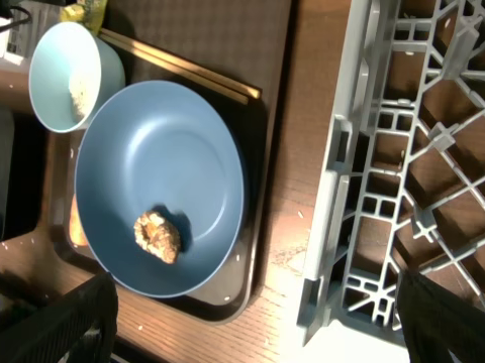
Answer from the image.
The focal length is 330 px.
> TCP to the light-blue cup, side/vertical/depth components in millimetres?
226 millimetres to the left, 49 millimetres up, 340 millimetres forward
